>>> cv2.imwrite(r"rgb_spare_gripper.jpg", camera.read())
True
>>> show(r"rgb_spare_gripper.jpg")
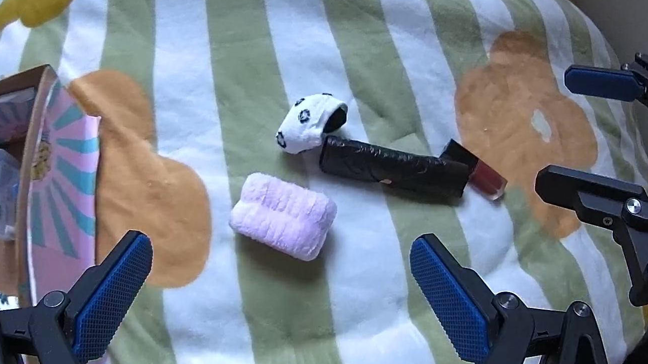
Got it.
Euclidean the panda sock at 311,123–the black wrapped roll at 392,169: 7.8 centimeters
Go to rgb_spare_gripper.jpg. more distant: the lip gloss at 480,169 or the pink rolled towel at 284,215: the lip gloss
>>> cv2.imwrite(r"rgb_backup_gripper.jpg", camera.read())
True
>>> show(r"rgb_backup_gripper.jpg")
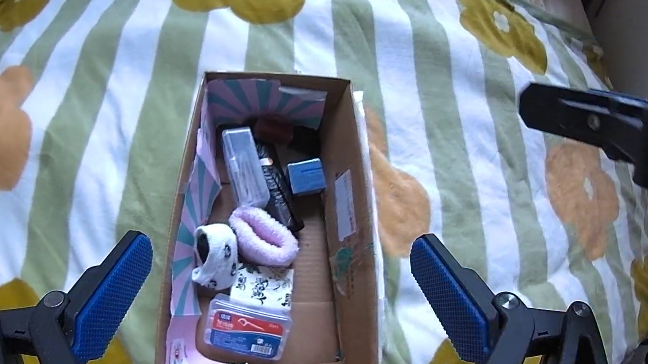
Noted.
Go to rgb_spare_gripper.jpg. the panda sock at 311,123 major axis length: 5.8 centimeters
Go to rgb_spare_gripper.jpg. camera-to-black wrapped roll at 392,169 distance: 24.0 centimeters
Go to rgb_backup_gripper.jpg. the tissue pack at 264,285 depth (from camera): 26.8 centimeters
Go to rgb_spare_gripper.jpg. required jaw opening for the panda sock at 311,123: 3.7 centimeters
